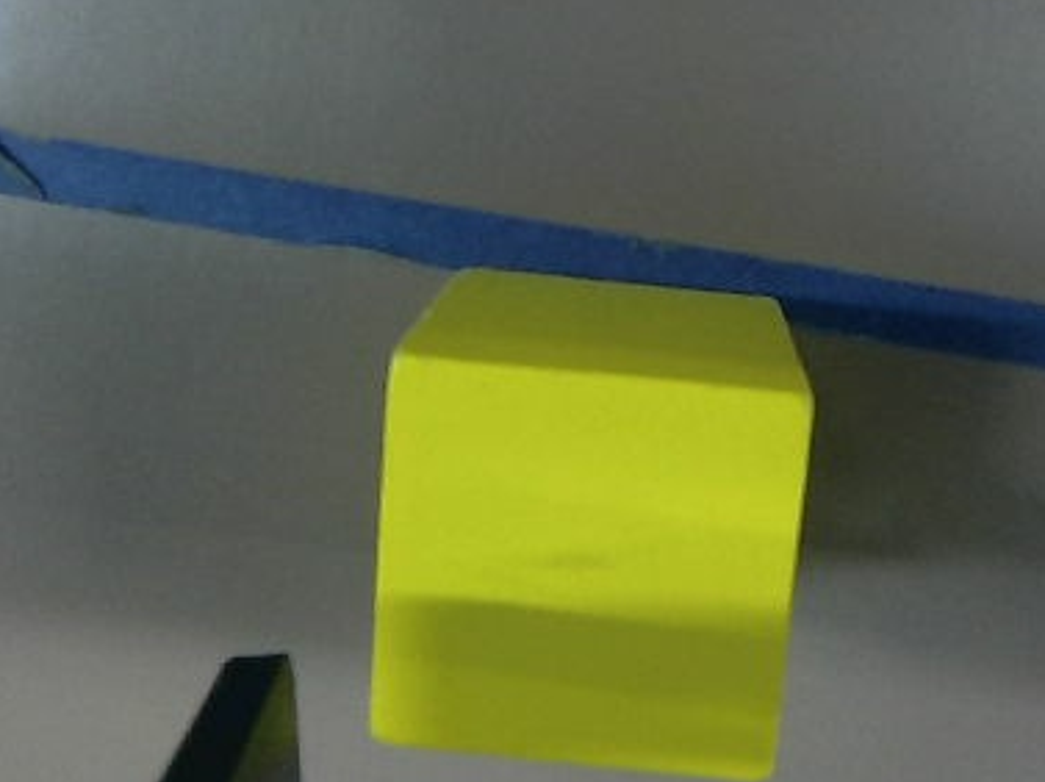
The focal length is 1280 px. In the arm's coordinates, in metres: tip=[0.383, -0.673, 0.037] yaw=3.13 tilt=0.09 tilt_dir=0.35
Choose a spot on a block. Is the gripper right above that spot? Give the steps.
Block: at (594, 514)
Going straight down, the gripper lands at: (677, 675)
Gap right in the picture ~ -0.009 m
Gap up in the picture ~ 0.023 m
Picture right, in the arm's axes = (cos(yaw), sin(yaw)) = (cos(3.13), sin(3.13)) = (-1.000, 0.012)
Picture up, in the arm's axes = (-sin(yaw), cos(yaw)) = (-0.012, -1.000)
Move = gap right * picture right + gap up * picture up = -0.009 * (-1.000, 0.012) + 0.023 * (-0.012, -1.000) = (0.009, -0.023) m
New position = tip + move = (0.383, -0.673) + (0.009, -0.023) = (0.392, -0.696) m
Length of the move = sqrt(0.009**2 + (-0.023)**2) = 0.025 m
Lined up (within 0.02 m)? 0.025 >= 0.02, so no
